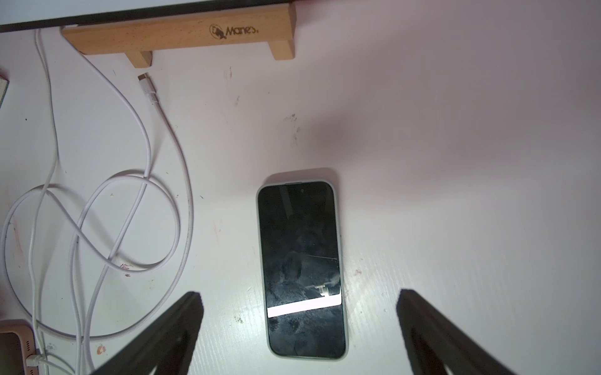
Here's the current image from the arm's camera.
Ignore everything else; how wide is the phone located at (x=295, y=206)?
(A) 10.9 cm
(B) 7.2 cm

B

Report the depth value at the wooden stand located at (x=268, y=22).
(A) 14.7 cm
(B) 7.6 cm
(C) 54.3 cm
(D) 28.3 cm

A

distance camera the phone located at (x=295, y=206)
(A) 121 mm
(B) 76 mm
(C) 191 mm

C

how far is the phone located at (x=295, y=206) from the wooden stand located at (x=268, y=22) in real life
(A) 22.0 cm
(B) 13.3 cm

B

